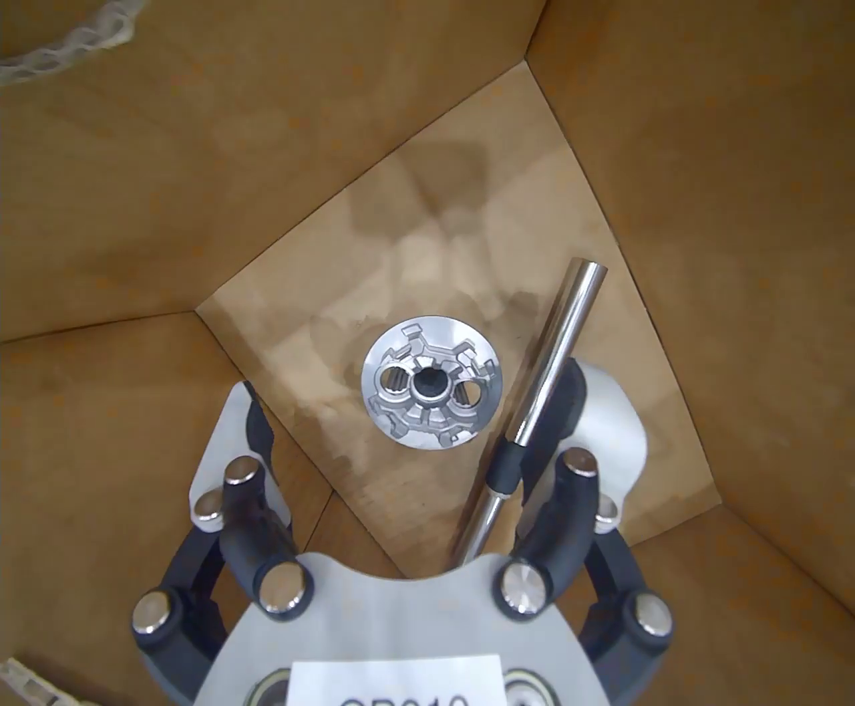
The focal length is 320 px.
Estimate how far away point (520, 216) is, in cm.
16.9
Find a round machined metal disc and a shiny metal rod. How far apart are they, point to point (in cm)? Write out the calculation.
Round machined metal disc: pixel (430, 389), depth ≈ 13.8 cm
Shiny metal rod: pixel (558, 344), depth ≈ 17.5 cm
Difference in the image plane ≈ 7.3 cm
Depth difference = 17.5 - 13.8 = 3.7 cm
Total distance = √(difference in the image plane² + depth difference²) = √(7.3² + 3.7²) = 8.2 cm
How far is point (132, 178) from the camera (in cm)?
7.7
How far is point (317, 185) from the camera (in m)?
0.145
